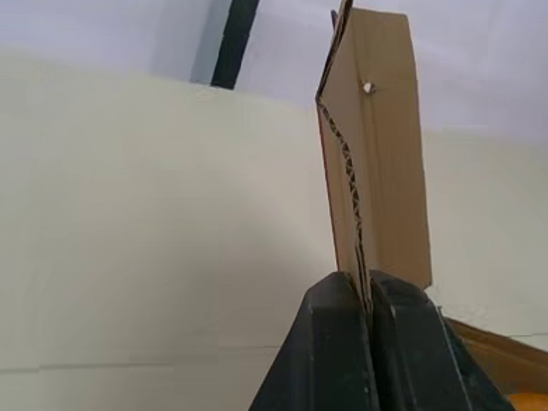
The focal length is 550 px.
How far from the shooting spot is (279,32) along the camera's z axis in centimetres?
78.0

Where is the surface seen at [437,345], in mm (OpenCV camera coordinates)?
(21, 18, 68)

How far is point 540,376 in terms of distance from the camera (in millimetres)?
307

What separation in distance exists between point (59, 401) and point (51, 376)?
0.016 metres

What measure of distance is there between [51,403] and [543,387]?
0.876 feet

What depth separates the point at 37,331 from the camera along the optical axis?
0.287m

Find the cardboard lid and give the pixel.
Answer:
(379, 153)

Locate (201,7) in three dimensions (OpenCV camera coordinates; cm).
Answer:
(-9.3, -25.5, 73.7)

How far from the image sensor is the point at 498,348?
0.989 feet

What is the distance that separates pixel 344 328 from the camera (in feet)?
0.233

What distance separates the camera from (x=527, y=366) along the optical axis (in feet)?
0.999

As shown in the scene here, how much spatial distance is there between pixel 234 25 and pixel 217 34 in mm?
27

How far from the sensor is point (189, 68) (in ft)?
2.536

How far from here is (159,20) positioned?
732 mm
